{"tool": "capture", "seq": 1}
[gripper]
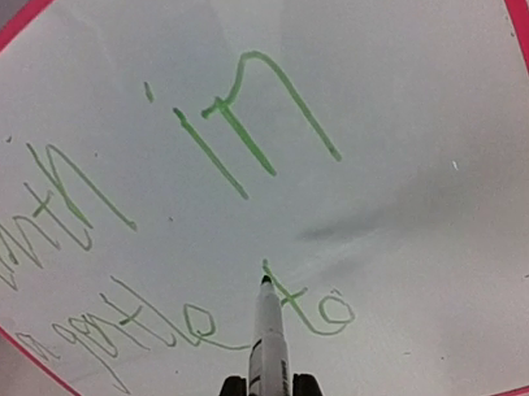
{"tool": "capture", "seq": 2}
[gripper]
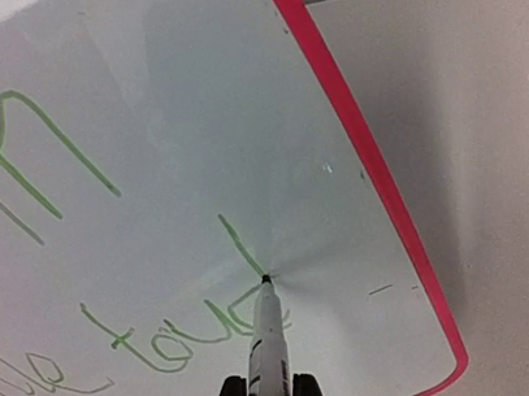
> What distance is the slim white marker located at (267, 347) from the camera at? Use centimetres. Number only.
10.7
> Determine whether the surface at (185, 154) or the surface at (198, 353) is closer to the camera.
surface at (185, 154)
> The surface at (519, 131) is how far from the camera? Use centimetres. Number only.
26.8
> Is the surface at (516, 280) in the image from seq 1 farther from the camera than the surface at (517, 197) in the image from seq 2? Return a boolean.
False
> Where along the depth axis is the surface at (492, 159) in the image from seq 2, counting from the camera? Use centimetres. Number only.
27.0
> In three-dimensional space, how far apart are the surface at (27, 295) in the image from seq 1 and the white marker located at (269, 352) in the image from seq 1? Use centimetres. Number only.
19.3
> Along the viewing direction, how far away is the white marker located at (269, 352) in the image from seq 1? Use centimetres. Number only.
11.0
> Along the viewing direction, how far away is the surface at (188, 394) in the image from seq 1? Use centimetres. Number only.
26.8
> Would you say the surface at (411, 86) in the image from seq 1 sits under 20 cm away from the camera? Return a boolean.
True
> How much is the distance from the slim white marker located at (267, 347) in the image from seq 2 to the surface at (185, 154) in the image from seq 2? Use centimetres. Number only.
5.4
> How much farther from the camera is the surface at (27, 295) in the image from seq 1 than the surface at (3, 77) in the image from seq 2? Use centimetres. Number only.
13.8
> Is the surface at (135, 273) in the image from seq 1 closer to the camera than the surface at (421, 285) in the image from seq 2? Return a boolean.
False
